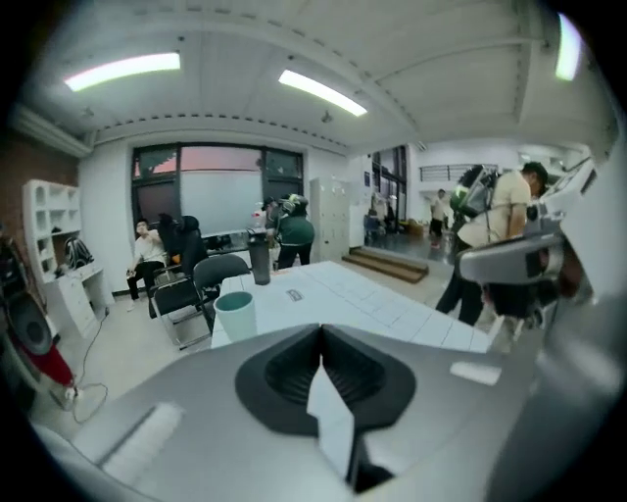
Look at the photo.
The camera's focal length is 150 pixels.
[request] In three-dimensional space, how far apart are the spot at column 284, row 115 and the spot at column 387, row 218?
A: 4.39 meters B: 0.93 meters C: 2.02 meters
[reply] A
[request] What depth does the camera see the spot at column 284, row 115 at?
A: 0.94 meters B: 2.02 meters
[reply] B
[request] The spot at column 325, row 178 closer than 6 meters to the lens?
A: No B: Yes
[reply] B
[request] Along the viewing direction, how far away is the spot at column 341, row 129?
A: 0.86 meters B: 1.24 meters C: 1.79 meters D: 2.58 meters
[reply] D
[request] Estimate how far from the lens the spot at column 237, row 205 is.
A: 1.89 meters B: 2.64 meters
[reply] B
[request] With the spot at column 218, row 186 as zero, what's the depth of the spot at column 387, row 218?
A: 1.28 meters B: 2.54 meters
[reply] B
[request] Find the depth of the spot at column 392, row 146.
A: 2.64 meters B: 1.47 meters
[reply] A
